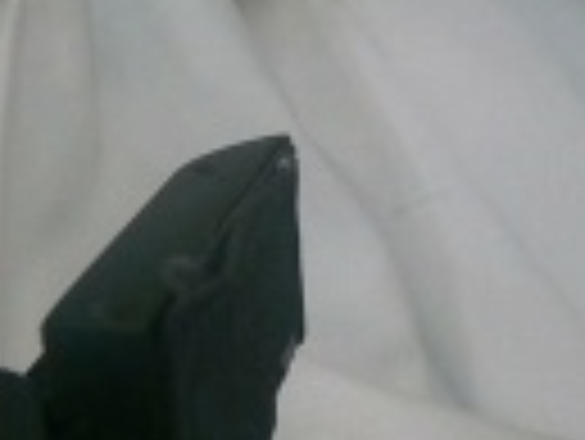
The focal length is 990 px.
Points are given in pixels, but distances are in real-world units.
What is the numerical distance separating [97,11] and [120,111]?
0.079 ft

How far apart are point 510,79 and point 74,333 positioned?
7.89 inches

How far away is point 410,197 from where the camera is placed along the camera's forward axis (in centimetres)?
24.5

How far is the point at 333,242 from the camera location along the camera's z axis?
0.220m

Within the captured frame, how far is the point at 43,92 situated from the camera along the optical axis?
0.709 ft

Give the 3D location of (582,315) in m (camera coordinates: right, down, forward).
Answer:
(0.067, 0.022, 0.222)

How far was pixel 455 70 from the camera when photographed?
26.1 centimetres

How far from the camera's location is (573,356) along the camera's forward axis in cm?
21.8

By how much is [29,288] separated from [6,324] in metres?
0.014

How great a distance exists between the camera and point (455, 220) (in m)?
0.240

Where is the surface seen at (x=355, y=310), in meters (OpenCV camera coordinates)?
(0.014, 0.019, 0.214)

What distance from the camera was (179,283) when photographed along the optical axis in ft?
0.255

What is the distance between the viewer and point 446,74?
26.1cm

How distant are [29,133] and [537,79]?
0.124 m

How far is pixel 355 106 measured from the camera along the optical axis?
26.3 centimetres

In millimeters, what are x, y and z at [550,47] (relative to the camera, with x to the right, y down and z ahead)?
(70, -47, 258)

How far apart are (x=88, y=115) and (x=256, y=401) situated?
0.147 meters
